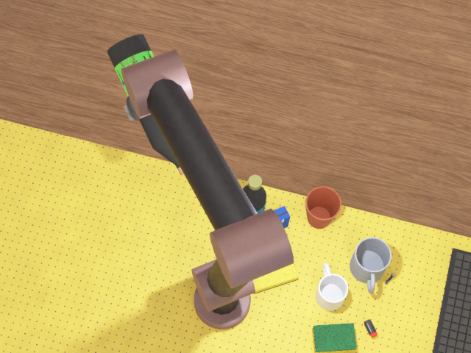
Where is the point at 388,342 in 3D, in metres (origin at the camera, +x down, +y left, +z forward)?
(0.381, -0.352, 2.337)

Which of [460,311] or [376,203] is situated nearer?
[460,311]

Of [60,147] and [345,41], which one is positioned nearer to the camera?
[60,147]

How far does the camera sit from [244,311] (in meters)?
2.319

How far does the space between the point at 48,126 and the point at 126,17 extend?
0.486 metres

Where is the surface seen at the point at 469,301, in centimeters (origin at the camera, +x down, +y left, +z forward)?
(29.1, -54.3, 236.2)

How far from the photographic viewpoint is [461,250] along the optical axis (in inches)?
94.83

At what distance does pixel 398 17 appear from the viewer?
3572 mm

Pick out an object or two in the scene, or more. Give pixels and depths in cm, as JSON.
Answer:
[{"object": "mug", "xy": [331, 290], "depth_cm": 237.4}, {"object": "sponge", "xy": [334, 338], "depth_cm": 230.3}]

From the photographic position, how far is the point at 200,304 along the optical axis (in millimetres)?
2322

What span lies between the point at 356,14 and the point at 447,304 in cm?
149.3

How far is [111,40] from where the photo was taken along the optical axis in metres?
3.510

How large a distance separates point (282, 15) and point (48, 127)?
90.1 cm

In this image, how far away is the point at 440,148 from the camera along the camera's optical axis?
133.48 inches

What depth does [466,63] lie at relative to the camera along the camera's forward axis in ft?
11.519

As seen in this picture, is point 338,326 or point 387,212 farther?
point 387,212

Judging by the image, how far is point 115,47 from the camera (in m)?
2.169

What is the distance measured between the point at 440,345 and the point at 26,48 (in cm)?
186.0
